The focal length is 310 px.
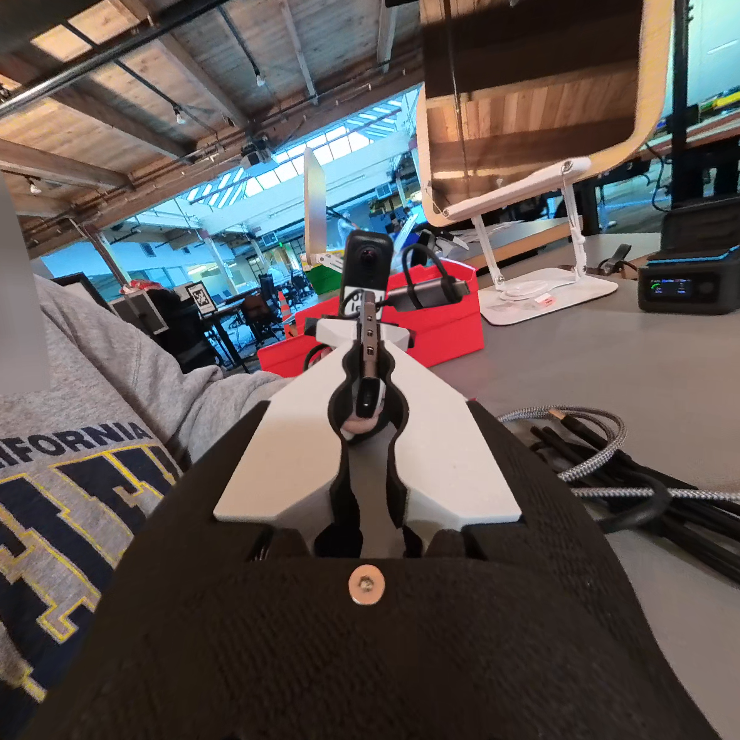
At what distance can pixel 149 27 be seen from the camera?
263.5 centimetres

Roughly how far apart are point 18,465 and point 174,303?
2591 mm

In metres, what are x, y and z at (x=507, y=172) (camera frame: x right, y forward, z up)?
(0.195, 0.442, 0.282)

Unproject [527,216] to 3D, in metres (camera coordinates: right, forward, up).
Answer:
(1.903, 3.752, 1.856)

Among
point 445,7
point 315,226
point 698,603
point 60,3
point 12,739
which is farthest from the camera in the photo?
point 60,3

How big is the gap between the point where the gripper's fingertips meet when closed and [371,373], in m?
0.03

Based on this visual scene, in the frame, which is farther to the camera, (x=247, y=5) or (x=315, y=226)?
(x=247, y=5)

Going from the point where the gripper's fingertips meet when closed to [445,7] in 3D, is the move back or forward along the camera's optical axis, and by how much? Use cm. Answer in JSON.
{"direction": "forward", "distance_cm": 30.7}

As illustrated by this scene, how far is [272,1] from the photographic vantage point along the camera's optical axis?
10.672ft

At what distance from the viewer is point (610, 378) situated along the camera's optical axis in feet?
0.87

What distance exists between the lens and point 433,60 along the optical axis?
0.49m

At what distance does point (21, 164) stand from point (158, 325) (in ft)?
11.27

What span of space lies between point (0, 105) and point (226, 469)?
4.84 m

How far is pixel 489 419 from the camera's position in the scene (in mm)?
89

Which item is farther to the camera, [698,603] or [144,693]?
[698,603]

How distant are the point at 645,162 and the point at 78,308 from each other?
2.72 meters

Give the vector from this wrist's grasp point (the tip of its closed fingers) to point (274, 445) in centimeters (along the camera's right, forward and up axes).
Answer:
(-2.4, -7.3, -3.3)

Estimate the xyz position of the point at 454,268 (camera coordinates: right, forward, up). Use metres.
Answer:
(0.120, 0.444, 0.145)

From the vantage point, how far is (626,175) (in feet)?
6.49

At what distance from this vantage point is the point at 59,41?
274.9cm

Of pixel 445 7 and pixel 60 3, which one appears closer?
pixel 445 7

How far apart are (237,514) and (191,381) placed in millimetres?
380

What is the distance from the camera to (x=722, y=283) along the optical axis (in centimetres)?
27.3

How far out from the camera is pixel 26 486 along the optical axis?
0.22 m

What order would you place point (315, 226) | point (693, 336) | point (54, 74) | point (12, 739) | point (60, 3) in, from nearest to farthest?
point (12, 739) < point (693, 336) < point (315, 226) < point (60, 3) < point (54, 74)

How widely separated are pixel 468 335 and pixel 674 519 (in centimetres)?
26.3

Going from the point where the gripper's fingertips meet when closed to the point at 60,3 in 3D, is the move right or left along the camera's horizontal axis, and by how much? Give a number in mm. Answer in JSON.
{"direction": "left", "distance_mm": 1639}
